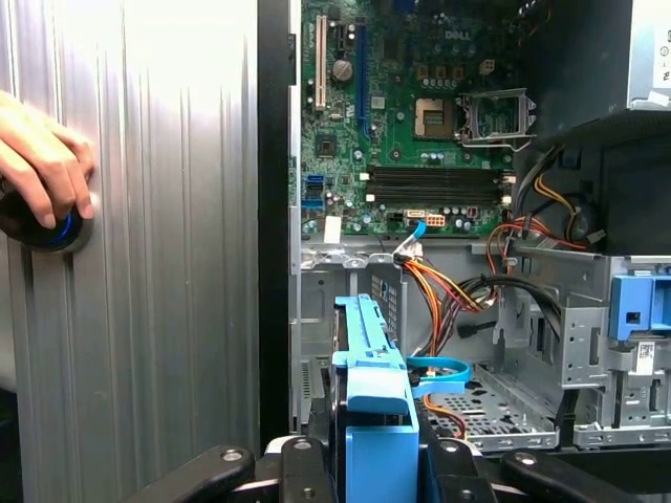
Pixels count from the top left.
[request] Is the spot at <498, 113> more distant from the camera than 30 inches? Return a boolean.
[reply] false
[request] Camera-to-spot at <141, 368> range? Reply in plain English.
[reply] 17.1 inches from the camera.
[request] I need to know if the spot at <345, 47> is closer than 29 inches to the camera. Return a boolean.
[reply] true
